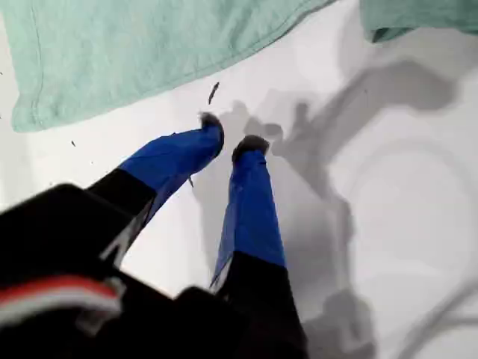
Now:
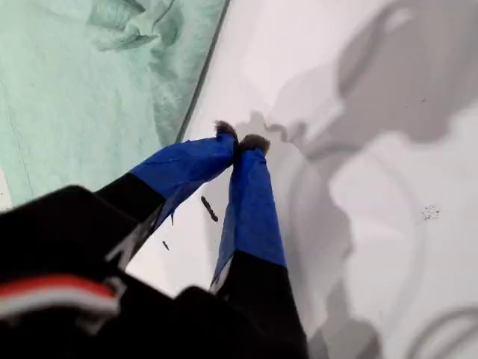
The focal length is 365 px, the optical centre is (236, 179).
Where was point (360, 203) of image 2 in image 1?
[428, 208]
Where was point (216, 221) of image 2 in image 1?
hidden
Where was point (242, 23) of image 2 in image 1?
out of view
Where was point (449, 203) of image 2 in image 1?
out of view
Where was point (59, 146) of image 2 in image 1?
[62, 13]
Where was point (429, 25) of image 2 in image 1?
out of view
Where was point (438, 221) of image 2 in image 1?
out of view
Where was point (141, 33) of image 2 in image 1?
out of view
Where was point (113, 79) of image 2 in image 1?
out of view
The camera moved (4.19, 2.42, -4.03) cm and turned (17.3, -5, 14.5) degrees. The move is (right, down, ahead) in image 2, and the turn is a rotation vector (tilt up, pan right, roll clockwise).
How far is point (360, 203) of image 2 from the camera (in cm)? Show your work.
Match in image 1: (428, 208)
Lens distortion: small
With the camera's turn undone = (428, 208) rotated by (-17.3, 5, -14.5) degrees = (498, 268)
Disparity in x = 498 - 360 = 138 px
Pixels from centre = 498 - 236 = 262 px
Depth = (focal length * move right - pixels from centre * move ahead) / disparity = (365 * 4.19 - 262 * (-4.03)) / 138 = (1529.35 - (-1055.86)) / 138 = 2585.21 / 138 = 18.7 cm
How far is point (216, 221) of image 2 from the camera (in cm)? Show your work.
Match in image 1: hidden, so can't triangulate
Depth by eye: about 23.3 cm
